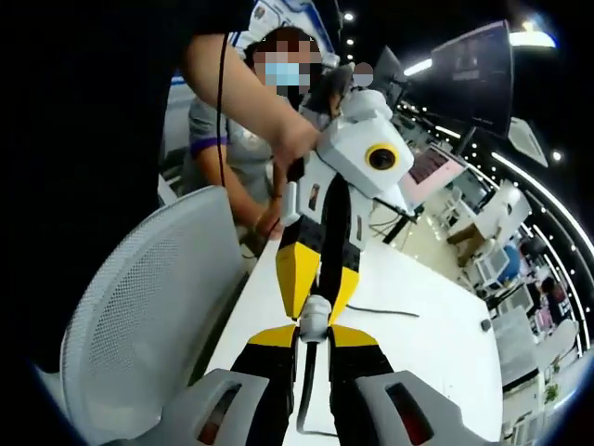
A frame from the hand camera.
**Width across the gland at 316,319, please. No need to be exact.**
From the image, the width of the gland at 316,319 is estimated at 2 centimetres.

